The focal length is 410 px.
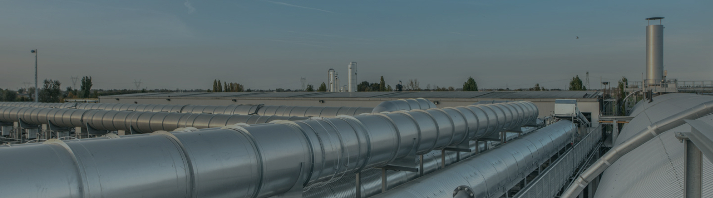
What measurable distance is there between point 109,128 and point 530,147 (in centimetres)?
1689

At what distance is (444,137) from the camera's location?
955 cm

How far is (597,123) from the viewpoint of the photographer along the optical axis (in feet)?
85.4

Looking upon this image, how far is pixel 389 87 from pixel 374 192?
70.0 metres

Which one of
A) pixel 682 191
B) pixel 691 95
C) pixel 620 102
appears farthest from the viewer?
pixel 620 102

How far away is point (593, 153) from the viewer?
864 inches

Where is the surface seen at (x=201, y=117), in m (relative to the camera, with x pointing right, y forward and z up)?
(-5.69, 15.05, -0.68)

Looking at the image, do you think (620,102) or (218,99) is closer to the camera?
(218,99)

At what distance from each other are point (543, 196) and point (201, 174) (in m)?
8.73

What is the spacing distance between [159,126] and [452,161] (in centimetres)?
1106

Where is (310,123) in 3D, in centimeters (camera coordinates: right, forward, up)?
(-74, 664, -40)

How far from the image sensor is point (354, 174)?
9250 mm

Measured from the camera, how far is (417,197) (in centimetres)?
702

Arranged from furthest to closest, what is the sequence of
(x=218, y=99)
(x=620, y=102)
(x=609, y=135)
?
(x=620, y=102)
(x=218, y=99)
(x=609, y=135)

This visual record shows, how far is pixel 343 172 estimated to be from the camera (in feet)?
22.3

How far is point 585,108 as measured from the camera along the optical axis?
1056 inches

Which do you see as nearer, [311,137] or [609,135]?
[311,137]

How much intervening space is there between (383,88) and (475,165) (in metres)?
64.5

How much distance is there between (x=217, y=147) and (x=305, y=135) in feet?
4.94

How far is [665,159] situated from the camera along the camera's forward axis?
760cm

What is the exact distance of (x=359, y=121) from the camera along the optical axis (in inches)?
292

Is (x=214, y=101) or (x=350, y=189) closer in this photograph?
(x=350, y=189)

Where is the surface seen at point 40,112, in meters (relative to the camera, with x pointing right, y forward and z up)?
(-16.41, 21.33, -0.68)
